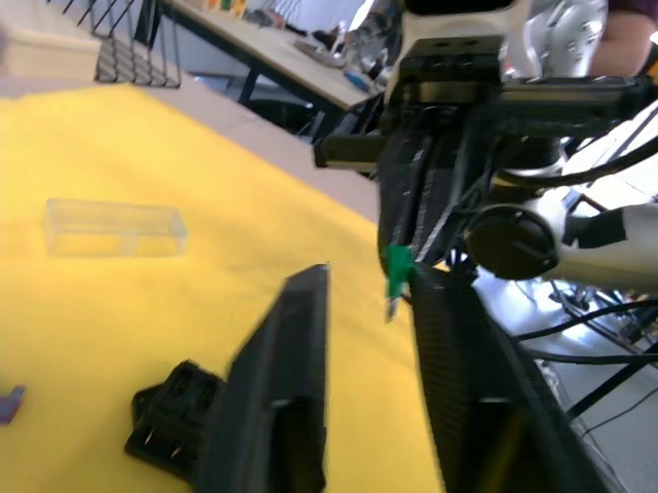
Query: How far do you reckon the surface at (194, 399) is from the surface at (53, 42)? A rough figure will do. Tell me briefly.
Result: The real-world distance between the surface at (194, 399) and the surface at (53, 42) is approximately 48 cm.
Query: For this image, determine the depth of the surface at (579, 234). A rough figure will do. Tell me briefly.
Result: In camera coordinates, the surface at (579, 234) has a depth of 30 cm.
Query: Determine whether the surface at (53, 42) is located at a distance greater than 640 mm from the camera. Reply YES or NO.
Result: NO
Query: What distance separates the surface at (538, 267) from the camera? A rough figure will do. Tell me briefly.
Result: The distance between the lens and the surface at (538, 267) is 30 cm.
